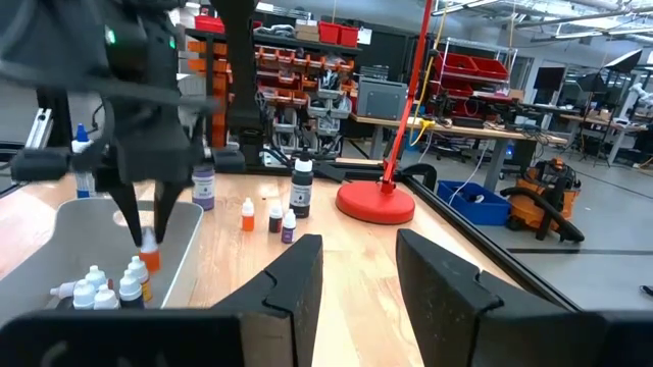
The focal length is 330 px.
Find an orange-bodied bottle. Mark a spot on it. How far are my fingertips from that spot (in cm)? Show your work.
Where the fingertips would meet: at (360, 243), depth ≈ 10.9 cm
Orange-bodied bottle: at (150, 254), depth ≈ 32.6 cm
Ahead = object depth - fingertip depth = 32.6 - 10.9 = 21.7 cm
Right of the fingertips ≈ -18.8 cm
Down from the fingertips ≈ 4.9 cm
Distance = sqrt(ahead^2 + right^2 + down^2) = sqrt(21.7^2 + (-18.8)^2 + 4.9^2) = 29.1 cm
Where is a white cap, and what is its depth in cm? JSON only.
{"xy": [105, 296], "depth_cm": 27.9}
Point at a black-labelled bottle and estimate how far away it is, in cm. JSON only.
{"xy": [302, 173], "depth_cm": 52.1}
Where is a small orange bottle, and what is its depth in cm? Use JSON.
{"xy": [248, 205], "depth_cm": 47.8}
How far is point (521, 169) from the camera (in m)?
3.482
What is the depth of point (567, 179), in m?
2.572
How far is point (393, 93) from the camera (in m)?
2.405
